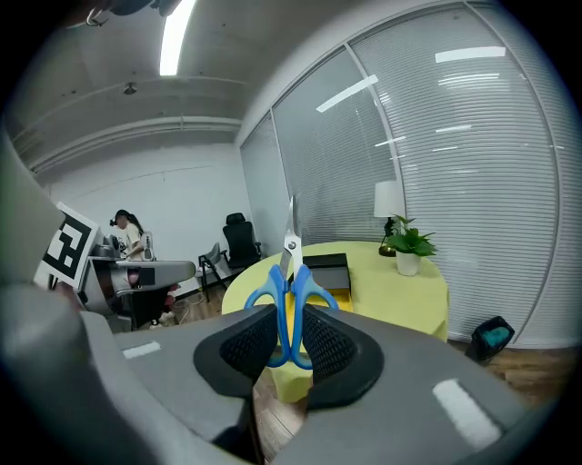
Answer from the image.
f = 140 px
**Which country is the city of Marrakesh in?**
Marrakesh is in Morocco.

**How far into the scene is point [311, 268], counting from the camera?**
roughly 0.538m

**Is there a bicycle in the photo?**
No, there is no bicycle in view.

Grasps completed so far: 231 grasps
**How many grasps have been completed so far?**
So far, 231 grasps have been completed.

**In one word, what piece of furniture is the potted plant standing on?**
Table

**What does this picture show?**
A gripper holds a pair of scissors with blue handles in front of a round table with a yellow cover, a lamp and a potted plant, in a room with large blind-covered windows.

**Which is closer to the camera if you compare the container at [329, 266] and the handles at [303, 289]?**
the handles

